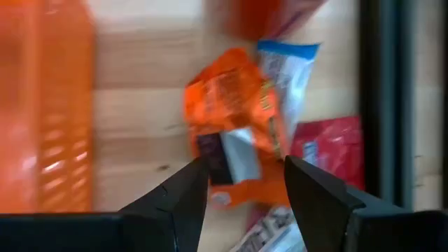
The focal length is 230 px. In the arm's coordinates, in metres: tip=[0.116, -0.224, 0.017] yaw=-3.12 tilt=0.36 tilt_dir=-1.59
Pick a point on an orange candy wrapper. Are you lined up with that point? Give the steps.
Orange candy wrapper: pixel (234, 119)
Where the gripper would land: (249, 162)
Offset right in the picture ≈ -0.008 m
Offset up in the picture ≈ 0.022 m
Picture right, in the arm's axes = (cos(yaw), sin(yaw)) = (cos(-3.12), sin(-3.12)) = (-1.000, -0.022)
Picture up, in the arm's axes = (-sin(yaw), cos(yaw)) = (0.022, -1.000)
Move = offset right × picture right + offset up × picture up = -0.008 × (-1.000, -0.022) + 0.022 × (0.022, -1.000) = (0.008, -0.022) m
New position = tip + move = (0.116, -0.224) + (0.008, -0.022) = (0.124, -0.246) m
Distance to move = √(0.008² + (-0.022)²) = 0.023 m
Lined up (within 0.02 m)? 0.023 ≥ 0.02, so no
